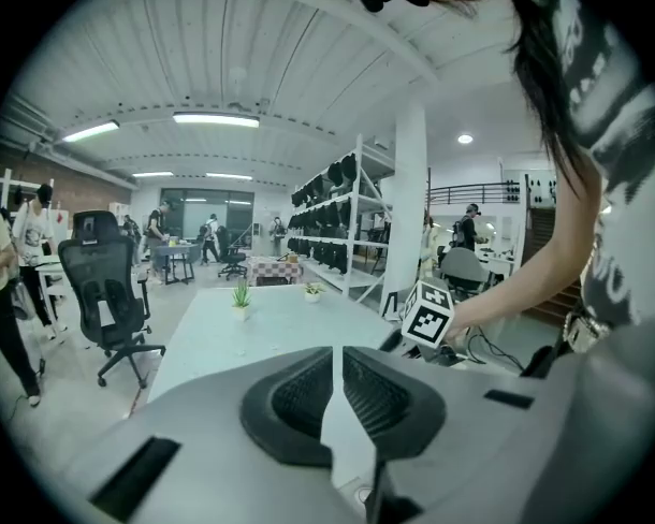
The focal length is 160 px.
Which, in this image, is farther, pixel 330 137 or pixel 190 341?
pixel 330 137

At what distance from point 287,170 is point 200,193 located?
2.919m

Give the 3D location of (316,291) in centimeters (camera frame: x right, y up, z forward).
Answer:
(-4.6, -11.9, 64.2)

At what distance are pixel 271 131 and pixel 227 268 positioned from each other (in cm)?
318.1

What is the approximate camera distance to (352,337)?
0.429m

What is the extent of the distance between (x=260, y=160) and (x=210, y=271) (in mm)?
3102

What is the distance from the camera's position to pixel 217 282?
9.552 ft

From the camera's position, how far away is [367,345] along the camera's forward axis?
15.58 inches

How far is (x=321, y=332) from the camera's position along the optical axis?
447mm

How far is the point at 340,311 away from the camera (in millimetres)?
591

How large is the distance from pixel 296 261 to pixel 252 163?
3472 mm

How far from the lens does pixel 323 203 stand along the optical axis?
1846 millimetres

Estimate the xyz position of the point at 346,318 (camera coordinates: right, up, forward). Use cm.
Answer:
(6.5, -19.6, 54.0)

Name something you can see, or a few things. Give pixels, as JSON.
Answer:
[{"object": "office chair", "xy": [106, 296]}]

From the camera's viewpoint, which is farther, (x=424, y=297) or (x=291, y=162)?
(x=291, y=162)

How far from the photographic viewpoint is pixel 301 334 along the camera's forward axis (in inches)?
16.77

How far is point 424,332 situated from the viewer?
8.57 inches

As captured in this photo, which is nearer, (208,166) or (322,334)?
(322,334)
